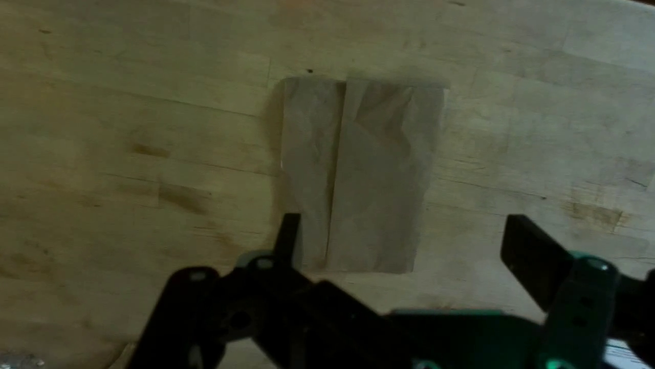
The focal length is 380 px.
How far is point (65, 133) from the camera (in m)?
0.297
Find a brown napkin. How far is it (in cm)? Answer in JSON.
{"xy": [392, 111], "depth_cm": 29.8}
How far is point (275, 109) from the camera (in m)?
0.296
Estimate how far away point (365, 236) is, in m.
0.337
